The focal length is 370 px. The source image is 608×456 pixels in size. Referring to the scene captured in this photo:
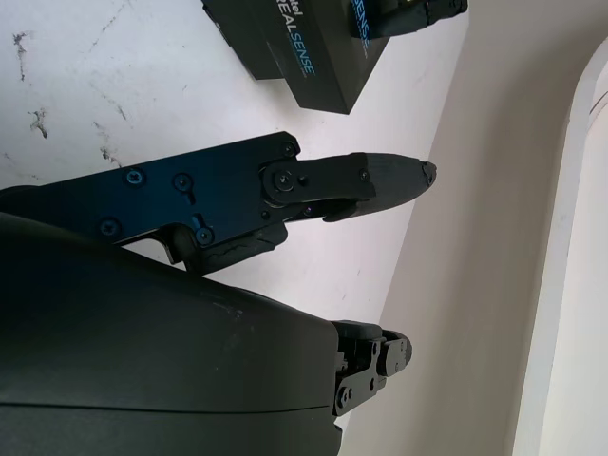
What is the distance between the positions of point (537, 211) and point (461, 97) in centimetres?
42.5

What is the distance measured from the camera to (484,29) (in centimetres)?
120.7

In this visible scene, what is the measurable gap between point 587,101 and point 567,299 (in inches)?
18.21

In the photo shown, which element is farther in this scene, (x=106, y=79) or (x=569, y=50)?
(x=569, y=50)

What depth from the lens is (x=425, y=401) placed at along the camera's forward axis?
0.856 metres

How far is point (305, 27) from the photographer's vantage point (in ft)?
0.639

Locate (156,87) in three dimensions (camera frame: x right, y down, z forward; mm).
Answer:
(-83, -75, 197)

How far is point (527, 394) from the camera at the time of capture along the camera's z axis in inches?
25.66

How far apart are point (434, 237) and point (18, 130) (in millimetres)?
968

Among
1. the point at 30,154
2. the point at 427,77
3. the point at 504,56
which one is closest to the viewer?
the point at 30,154

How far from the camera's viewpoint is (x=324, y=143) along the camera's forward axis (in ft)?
1.253

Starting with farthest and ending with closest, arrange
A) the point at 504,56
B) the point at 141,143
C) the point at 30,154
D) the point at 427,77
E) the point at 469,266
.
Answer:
1. the point at 504,56
2. the point at 469,266
3. the point at 427,77
4. the point at 141,143
5. the point at 30,154

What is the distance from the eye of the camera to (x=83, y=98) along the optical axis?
16.6 cm

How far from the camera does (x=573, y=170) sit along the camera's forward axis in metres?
0.796

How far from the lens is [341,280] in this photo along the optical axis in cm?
49.7

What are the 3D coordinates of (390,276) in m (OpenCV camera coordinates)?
(0.153, 0.093, 0.725)

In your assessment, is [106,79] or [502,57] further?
[502,57]

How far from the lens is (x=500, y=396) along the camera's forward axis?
82.1 centimetres

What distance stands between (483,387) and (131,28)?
0.932 meters

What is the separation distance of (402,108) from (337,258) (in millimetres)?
292

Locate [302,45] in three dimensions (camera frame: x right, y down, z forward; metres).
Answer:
(-0.005, -0.102, 0.206)

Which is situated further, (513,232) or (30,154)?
(513,232)

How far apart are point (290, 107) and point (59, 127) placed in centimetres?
18.7
